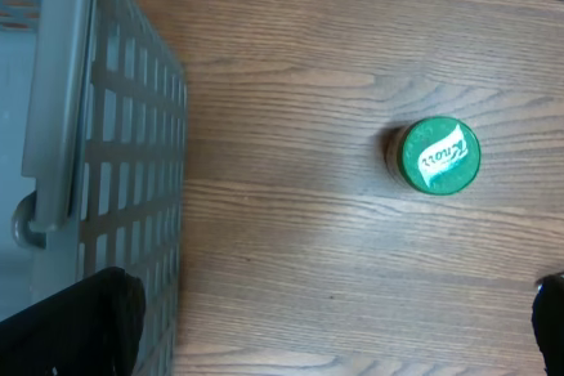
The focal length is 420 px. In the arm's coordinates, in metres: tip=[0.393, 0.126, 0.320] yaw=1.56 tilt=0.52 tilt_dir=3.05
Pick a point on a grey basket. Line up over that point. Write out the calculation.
Grey basket: pixel (53, 86)
Where the gripper would land: (317, 199)
Error right in the picture ≈ -0.097 m
Error up in the picture ≈ 0.057 m
Picture right, in the arm's axes = (cos(yaw), sin(yaw)) = (cos(1.56), sin(1.56)) = (0.011, 1.000)
Picture up, in the arm's axes = (-sin(yaw), cos(yaw)) = (-1.000, 0.011)
Move = error right · picture right + error up · picture up = -0.097 · (0.011, 1.000) + 0.057 · (-1.000, 0.011) = (-0.058, -0.096) m
New position = tip + move = (0.393, 0.126) + (-0.058, -0.096) = (0.335, 0.030) m
Length of the move = √((-0.058)² + (-0.096)²) = 0.112 m
Lined up already (within 0.02 m)? 0.112 ≥ 0.02, so no
